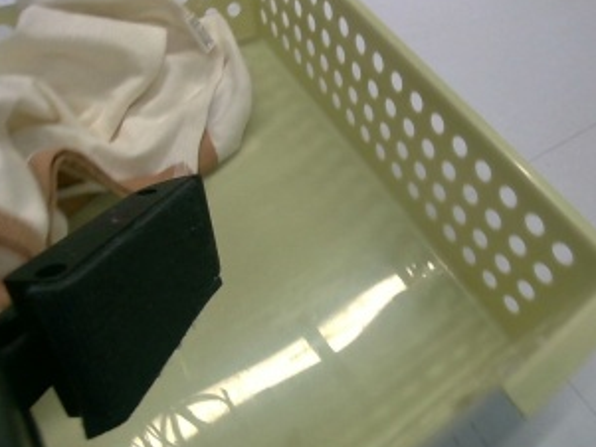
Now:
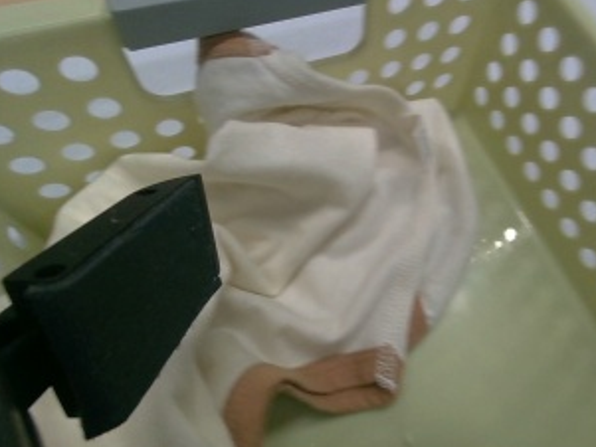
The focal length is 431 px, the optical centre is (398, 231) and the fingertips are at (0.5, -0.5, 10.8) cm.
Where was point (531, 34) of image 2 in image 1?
out of view
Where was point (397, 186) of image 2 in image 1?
[190, 71]
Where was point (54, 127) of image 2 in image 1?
out of view
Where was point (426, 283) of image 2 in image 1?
[213, 125]
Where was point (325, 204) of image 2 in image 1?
[128, 76]
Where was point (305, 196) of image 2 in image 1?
[110, 68]
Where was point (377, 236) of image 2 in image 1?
[175, 101]
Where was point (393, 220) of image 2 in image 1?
[189, 93]
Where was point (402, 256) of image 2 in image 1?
[191, 106]
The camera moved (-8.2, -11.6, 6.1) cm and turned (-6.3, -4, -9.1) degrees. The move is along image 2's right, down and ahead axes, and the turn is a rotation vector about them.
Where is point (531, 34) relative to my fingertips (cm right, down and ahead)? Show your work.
In image 1: out of view, so can't triangulate
Depth ≈ 16.6 cm
Right of the camera = (x − centre x) × depth / focal length = (531 − 398) × 16.6 / 431 = 5.1 cm
Down from the camera = (y − centre y) × depth / focal length = (34 − 231) × 16.6 / 431 = -7.6 cm
From the fingertips = (right, down, depth) − fingertips = (5.1, -7.6, 16.6) − (0.5, -0.5, 10.8) = (4.6, -7.1, 5.8) cm
If I closed now, would that point be between the fingertips? no
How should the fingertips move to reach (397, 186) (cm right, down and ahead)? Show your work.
In image 1: (190, 71)
Lens distortion: small
With the camera's turn undone = (190, 71) rotated by (6.3, 4, 9.1) degrees = (248, -10)
Shift in y = -10 − 186 = -196 px
Pixels from centre = -10 − 231 = -241 px
Depth = (focal length × move down − pixels from centre × move ahead) / shift = (431 × (-11.6) − (-241) × 6.1) / (-196) = (-4999.6 − (-1470.1)) / (-196) = -3529.5 / (-196) = 18.0 cm
Right of the camera = (x − centre x) × depth / focal length = (397 − 398) × 18.0 / 431 = 0.0 cm
Down from the camera = (y − centre y) × depth / focal length = (186 − 231) × 18.0 / 431 = -1.9 cm
From the fingertips = (right, down, depth) − fingertips = (0.0, -1.9, 18.0) − (0.5, -0.5, 10.8) = (-0.5, -1.4, 7.2) cm
If I closed now, would that point be between the fingertips? no
